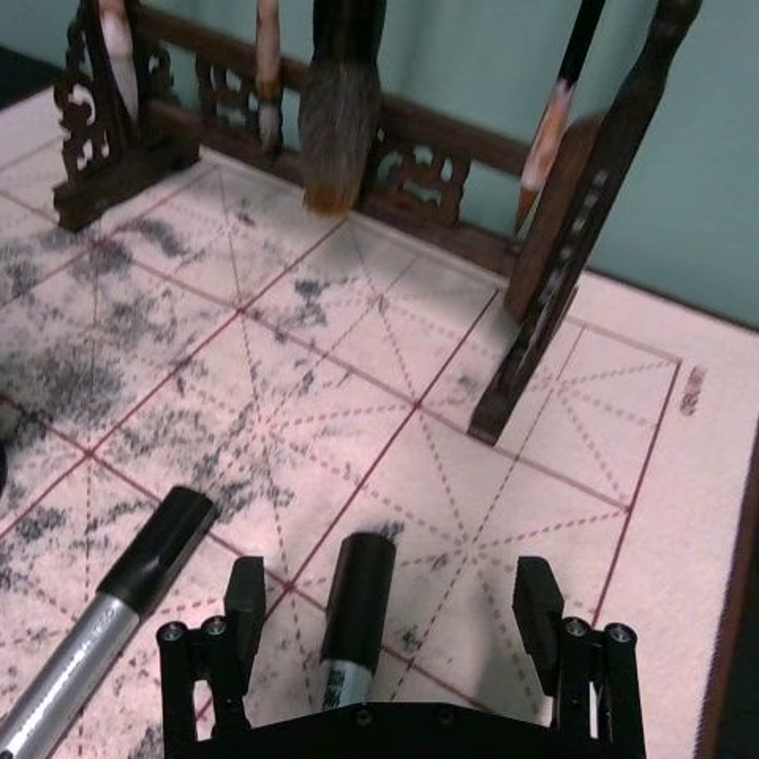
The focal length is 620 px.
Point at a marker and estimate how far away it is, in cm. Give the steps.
Position in the image: (152, 560)
Edge pixels: (80, 619), (122, 649)
Apparent size = sqrt((122 - 80)^2 + (649 - 619)^2) = 52 px
True size ≈ 1.7 cm
Distance from the camera = focal length * true size / apparent size = 620 * 1.7 / 52 = 20.3 cm
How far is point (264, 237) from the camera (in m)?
0.357
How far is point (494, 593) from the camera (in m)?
0.230
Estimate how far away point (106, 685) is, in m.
0.201
